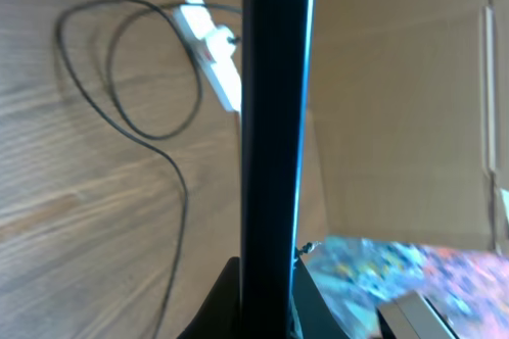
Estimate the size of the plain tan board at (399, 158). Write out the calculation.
Physical size ≈ 58.5 cm
Edge pixels: (394, 30), (403, 240)
Apparent size = √((403 − 394)² + (240 − 30)²) = 210 px
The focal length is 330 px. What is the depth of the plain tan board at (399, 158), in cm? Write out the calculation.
Depth = focal length × physical size / apparent size = 330 × 58.5 / 210 = 91.9 cm
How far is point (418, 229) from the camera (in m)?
0.936
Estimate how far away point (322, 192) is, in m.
1.043
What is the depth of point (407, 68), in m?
0.853
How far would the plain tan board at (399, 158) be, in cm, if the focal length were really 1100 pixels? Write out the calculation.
Depth = focal length × physical size / apparent size = 1100 × 58.5 / 210 = 306.4 cm
